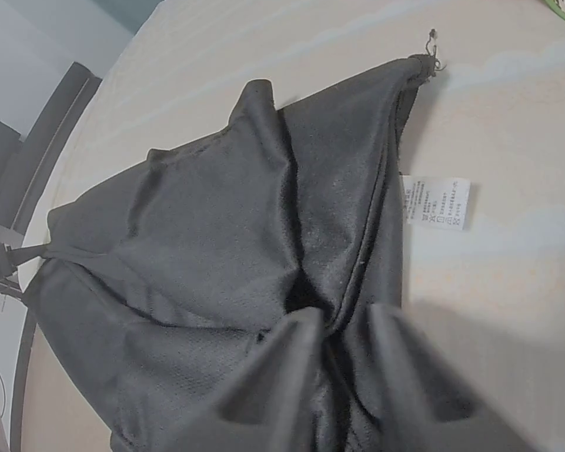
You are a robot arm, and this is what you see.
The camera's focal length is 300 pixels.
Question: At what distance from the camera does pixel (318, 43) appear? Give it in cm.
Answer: roughly 19.5 cm

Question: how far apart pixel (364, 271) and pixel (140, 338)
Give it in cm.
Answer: roughly 16.3 cm

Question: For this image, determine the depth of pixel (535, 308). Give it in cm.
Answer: roughly 7.9 cm

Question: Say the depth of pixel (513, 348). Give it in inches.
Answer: roughly 3.2 in

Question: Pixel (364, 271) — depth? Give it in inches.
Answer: roughly 5.0 in

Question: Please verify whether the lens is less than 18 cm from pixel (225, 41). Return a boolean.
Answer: false

